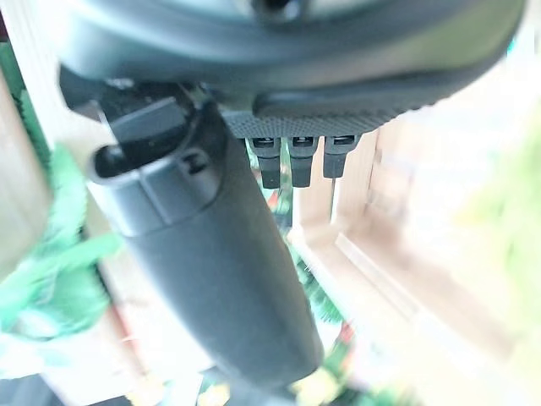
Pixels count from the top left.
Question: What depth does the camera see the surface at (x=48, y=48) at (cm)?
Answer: It's 13.2 cm away.

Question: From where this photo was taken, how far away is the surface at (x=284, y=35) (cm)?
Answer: I'd estimate 4.2 cm.

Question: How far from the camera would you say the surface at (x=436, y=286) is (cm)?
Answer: The depth is 33.2 cm.

